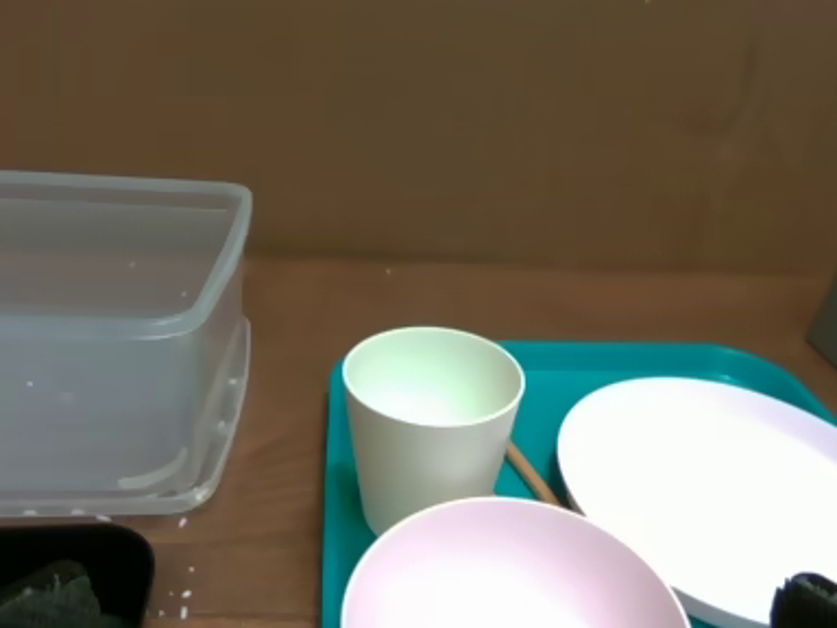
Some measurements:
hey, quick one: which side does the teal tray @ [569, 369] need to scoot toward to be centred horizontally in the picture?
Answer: left
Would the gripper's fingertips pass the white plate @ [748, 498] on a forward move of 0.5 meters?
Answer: yes
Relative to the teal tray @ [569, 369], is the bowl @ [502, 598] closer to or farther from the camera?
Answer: closer
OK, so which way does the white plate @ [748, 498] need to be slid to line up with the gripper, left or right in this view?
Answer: left
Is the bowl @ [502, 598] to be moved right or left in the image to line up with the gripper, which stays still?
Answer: left
